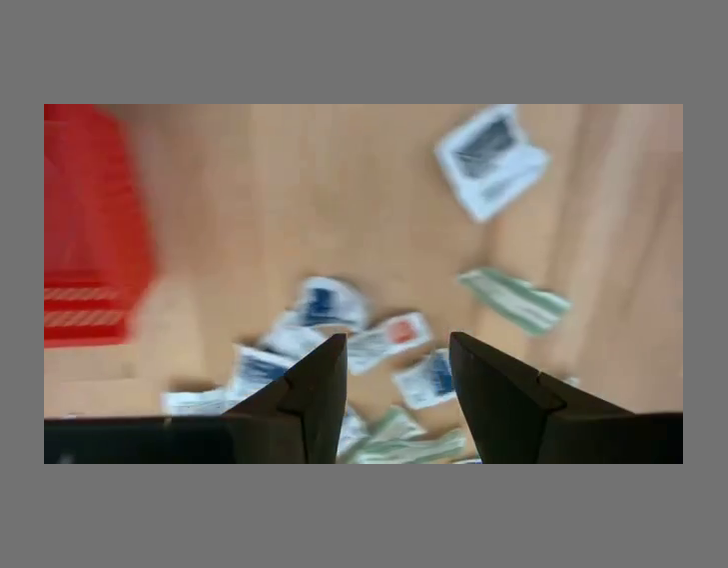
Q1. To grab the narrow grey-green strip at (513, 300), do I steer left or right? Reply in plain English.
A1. I'm going with right.

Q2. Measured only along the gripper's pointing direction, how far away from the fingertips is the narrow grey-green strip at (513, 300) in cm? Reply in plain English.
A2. Approximately 10.8 centimeters.

